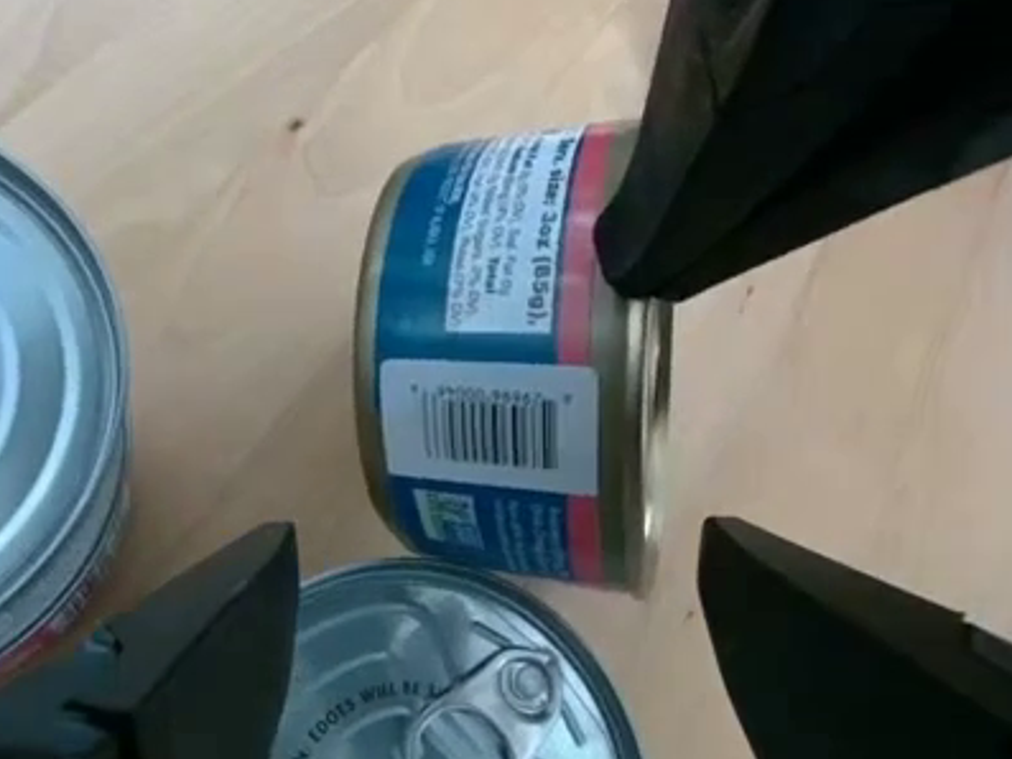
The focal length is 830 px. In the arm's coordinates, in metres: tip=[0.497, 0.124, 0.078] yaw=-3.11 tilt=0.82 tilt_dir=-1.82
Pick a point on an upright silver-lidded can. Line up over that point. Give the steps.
Upright silver-lidded can: pixel (447, 722)
Spot straight below the gripper: (406, 619)
Offset right in the picture ≈ 0.008 m
Offset up in the picture ≈ -0.017 m
Picture right, in the arm's axes = (cos(yaw), sin(yaw)) = (cos(-3.11), sin(-3.11)) = (-1.000, -0.032)
Picture up, in the arm's axes = (-sin(yaw), cos(yaw)) = (0.032, -1.000)
Move = offset right × picture right + offset up × picture up = 0.008 × (-1.000, -0.032) + (-0.017) × (0.032, -1.000) = (-0.009, 0.017) m
Goal = tip + move = (0.497, 0.124) + (-0.009, 0.017) = (0.488, 0.141) m
Distance to move = √((-0.009)² + 0.017²) = 0.019 m
Already lined up (within 0.02 m)? 0.019 < 0.02, so yes
